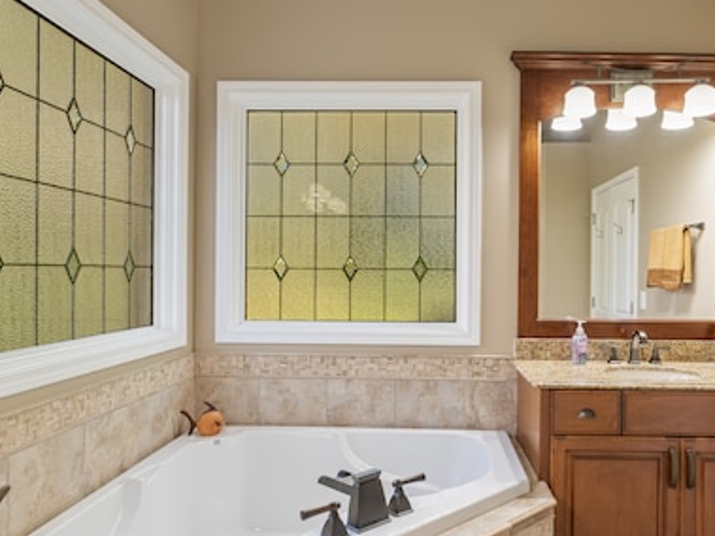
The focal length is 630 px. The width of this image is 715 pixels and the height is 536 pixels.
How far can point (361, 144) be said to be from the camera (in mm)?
3000

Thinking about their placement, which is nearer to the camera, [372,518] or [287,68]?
[372,518]

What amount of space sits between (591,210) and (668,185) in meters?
0.38

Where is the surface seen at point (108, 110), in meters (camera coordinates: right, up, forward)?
(-0.91, 0.58, 2.43)

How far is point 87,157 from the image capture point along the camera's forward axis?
2.29 meters

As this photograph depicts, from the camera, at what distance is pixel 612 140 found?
9.18 feet

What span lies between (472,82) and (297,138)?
87cm

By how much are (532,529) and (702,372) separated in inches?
43.1

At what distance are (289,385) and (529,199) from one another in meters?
1.40

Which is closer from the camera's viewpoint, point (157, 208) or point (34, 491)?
point (34, 491)

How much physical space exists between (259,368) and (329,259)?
0.60m

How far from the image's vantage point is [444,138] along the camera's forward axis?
9.67 feet

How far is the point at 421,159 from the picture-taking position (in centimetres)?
296

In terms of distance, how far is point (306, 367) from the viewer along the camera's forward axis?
116 inches

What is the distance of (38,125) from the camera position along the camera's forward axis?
202 cm

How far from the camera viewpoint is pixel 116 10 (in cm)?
231

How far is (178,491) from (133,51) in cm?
166

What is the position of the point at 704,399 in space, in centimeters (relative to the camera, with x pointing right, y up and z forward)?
(129, -49, 222)

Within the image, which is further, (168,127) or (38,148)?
(168,127)

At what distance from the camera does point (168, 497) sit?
2.41 metres

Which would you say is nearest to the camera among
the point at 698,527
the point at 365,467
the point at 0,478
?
the point at 0,478

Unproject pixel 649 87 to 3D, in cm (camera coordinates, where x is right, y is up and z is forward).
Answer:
(132, 81, 270)

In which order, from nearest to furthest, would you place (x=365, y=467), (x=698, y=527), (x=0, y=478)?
(x=0, y=478) < (x=698, y=527) < (x=365, y=467)
